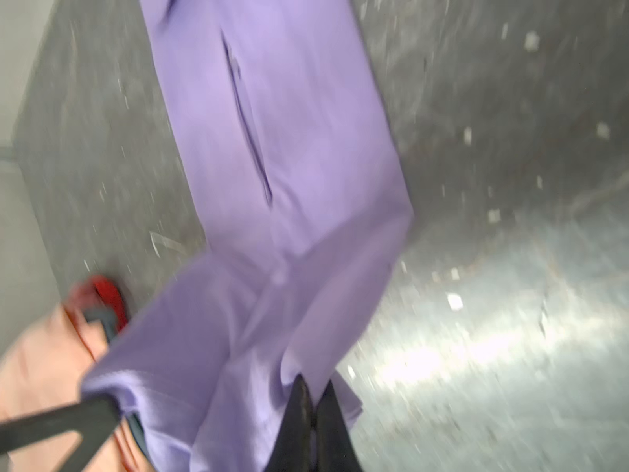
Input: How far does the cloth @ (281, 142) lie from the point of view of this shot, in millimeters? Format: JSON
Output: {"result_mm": 216}
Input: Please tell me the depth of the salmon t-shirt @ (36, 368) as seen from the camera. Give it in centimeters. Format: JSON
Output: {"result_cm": 34.0}
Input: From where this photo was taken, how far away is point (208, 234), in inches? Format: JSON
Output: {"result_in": 10.8}
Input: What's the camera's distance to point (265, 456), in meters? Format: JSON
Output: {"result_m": 0.133}
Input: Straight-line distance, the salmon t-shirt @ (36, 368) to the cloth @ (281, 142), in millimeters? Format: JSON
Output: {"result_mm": 420}
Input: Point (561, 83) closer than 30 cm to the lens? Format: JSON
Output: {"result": true}
